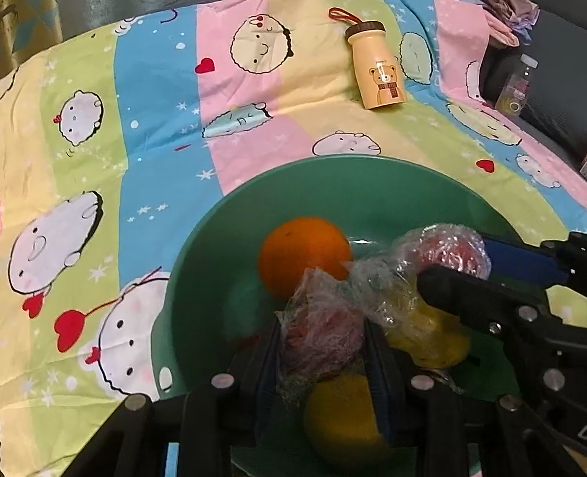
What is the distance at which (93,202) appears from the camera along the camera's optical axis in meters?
0.31

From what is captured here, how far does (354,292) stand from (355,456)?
80mm

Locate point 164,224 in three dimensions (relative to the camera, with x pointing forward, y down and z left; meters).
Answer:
(0.273, -0.015, 0.128)

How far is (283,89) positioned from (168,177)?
0.21 meters

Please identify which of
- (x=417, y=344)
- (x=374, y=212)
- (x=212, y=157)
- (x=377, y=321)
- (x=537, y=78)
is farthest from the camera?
(x=537, y=78)

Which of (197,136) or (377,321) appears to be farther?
(197,136)

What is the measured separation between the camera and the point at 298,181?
8.04 inches

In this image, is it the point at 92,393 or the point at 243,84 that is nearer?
the point at 92,393

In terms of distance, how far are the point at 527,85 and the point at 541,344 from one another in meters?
0.69

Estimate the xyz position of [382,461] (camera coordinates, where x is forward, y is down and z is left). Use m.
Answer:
(0.105, 0.104, -0.039)

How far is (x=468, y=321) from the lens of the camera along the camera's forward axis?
0.295ft

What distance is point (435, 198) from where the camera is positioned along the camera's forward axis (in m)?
0.19

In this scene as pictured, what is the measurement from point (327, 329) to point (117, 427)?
0.08 metres

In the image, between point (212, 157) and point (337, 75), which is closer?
point (212, 157)

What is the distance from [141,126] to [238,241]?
29.8 cm

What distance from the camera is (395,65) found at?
1.205 ft

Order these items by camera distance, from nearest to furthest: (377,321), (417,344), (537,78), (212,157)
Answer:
1. (377,321)
2. (417,344)
3. (212,157)
4. (537,78)

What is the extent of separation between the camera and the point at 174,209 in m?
0.29

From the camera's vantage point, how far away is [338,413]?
0.12m

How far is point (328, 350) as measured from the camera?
0.10m

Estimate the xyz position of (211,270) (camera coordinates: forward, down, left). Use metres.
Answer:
(0.176, 0.019, 0.050)

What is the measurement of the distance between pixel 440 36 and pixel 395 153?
0.36 meters

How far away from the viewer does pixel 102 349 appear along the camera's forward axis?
0.622 ft
